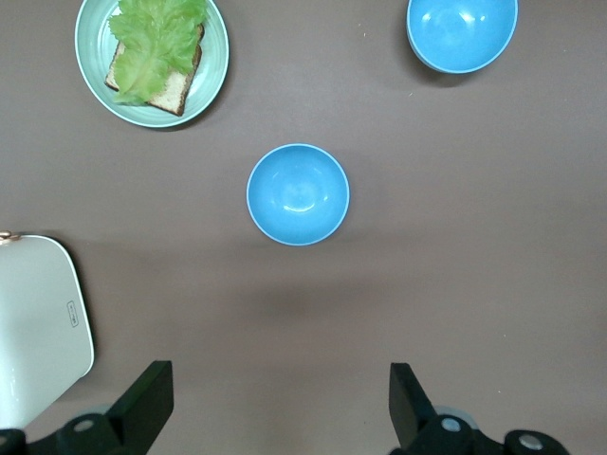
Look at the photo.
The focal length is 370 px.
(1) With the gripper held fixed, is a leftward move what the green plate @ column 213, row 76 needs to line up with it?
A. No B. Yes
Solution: A
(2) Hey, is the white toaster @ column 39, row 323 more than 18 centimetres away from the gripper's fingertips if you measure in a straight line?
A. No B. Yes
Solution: B
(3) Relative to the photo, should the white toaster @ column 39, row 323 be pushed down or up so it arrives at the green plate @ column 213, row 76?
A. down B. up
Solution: B
